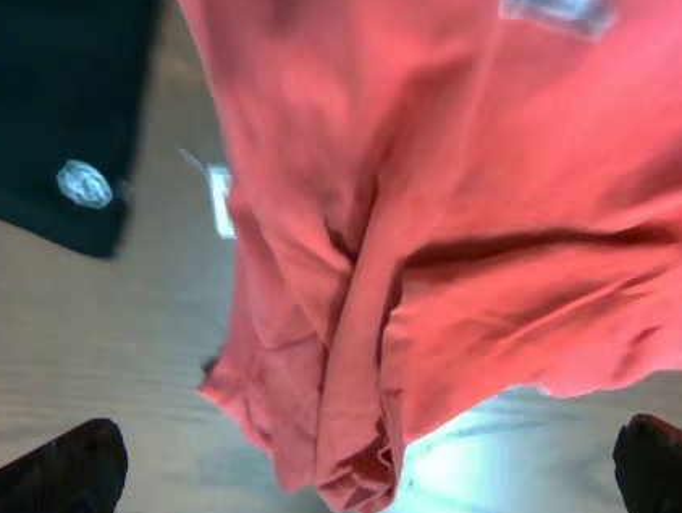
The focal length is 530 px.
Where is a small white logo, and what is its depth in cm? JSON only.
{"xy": [83, 183], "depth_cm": 23.5}
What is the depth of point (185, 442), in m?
0.298
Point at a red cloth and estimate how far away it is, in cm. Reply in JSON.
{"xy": [553, 211], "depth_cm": 22.7}
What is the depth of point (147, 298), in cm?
26.6
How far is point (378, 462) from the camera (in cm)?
25.9
